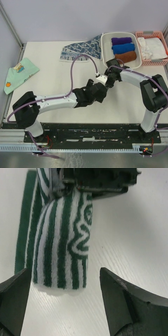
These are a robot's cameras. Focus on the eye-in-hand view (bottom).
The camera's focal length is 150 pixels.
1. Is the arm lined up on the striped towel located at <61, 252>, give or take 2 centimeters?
no
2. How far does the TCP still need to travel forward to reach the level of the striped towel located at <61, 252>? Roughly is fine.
Estimated 5 centimeters.
